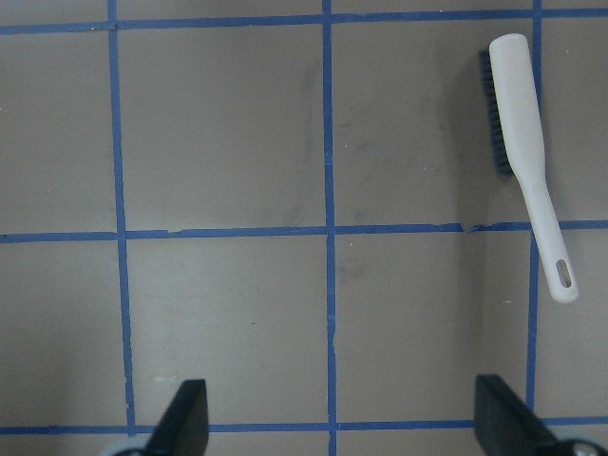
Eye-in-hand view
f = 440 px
(1) Please compute the straight-line distance between the spot at (x=441, y=340) and the spot at (x=303, y=139). Give it in centimeters. Round it.
Solution: ~29 cm.
(2) Please compute the straight-line distance between the spot at (x=250, y=412) and the spot at (x=264, y=367). Give it in centimeters. Round it.
Solution: ~6 cm.
(3) Please compute the straight-line distance between the spot at (x=349, y=403) and the spot at (x=485, y=409). Give it in centimeters. Round it.
Solution: ~43 cm.
(4) Which is more close to camera, the spot at (x=303, y=139) or the spot at (x=485, y=409)?
Solution: The spot at (x=485, y=409).
(5) Estimate depth: the spot at (x=85, y=177). Give it in centimeters. Round it.
Solution: ~51 cm.
(6) is the camera less than 100 cm away from the spot at (x=441, y=340)
Solution: Yes.
